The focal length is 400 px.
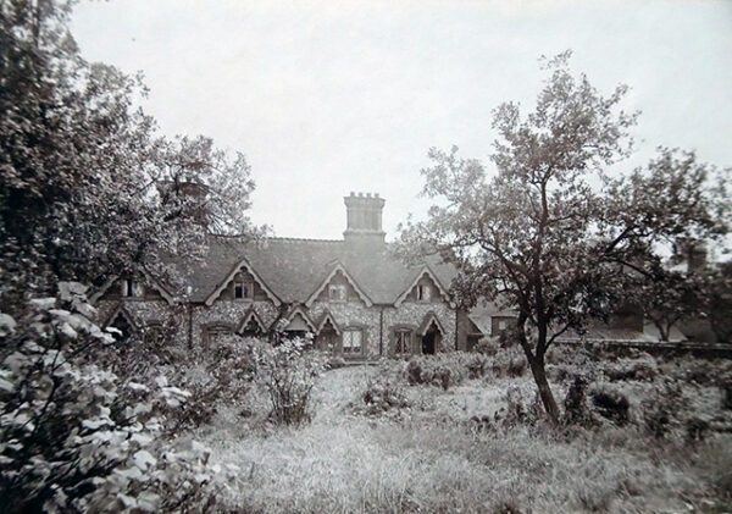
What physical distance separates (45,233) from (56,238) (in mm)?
679

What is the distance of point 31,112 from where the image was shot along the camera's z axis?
3.24m

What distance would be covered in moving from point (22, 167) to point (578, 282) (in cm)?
902

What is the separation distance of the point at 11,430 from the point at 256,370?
783 cm

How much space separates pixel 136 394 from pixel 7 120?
117 inches

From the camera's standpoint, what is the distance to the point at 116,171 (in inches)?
312

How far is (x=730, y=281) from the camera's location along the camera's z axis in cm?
596

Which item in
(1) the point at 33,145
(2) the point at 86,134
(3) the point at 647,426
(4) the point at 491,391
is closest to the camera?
(1) the point at 33,145

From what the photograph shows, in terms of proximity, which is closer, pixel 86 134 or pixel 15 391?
pixel 15 391

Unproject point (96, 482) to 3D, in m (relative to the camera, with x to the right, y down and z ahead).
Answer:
(-1.59, 1.33, 2.34)

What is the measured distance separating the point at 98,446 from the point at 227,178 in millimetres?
13310

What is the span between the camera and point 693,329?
19250 mm

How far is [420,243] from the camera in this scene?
9953 mm

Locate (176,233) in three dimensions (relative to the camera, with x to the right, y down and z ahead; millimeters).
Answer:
(-6147, -751, 12852)

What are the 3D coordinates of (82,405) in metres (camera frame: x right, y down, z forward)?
(-1.95, 1.02, 2.73)

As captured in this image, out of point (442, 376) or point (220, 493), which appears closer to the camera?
point (220, 493)

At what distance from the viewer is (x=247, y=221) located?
15.4 meters

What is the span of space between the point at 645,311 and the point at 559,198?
2969 millimetres

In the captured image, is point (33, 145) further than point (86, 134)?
No

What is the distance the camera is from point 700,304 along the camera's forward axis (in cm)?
689

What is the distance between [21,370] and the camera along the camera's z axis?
2.54m

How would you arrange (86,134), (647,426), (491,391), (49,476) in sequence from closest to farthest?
(49,476) < (86,134) < (647,426) < (491,391)

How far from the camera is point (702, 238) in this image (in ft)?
22.4
